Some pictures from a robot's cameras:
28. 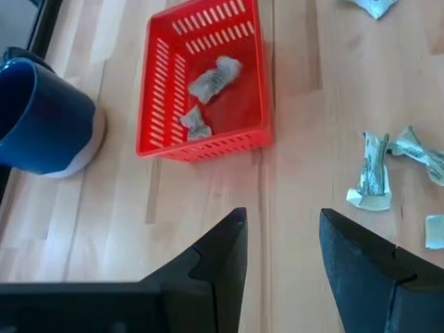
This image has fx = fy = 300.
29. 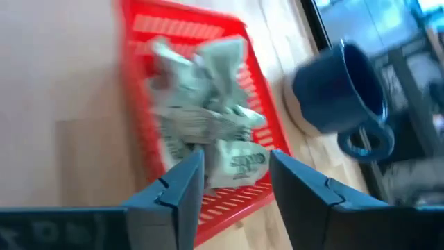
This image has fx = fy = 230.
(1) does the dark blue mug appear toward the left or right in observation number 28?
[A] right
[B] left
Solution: B
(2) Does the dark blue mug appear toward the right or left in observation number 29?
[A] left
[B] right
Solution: B
